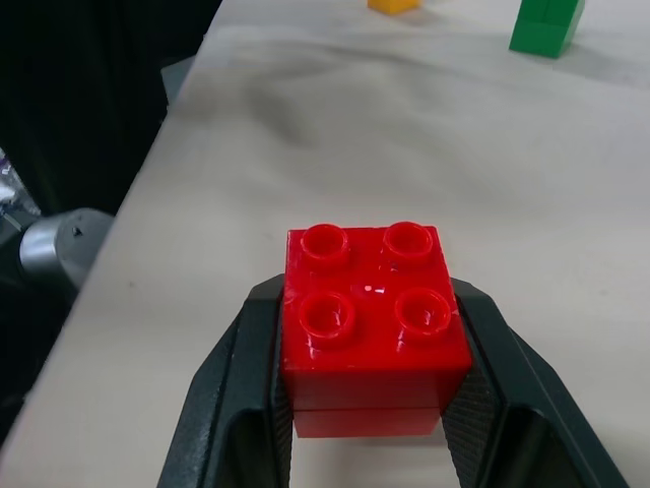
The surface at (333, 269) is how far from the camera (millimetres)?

76 millimetres, roughly.

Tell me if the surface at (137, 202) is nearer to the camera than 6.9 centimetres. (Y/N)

N.

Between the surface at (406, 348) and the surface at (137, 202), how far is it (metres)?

roughly 0.144 metres

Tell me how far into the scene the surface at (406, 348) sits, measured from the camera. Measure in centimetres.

Somewhere near 6.6 centimetres.

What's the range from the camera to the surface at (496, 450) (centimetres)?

The surface at (496, 450) sits about 6.1 centimetres away.

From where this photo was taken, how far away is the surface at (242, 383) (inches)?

Maybe 2.4 inches.

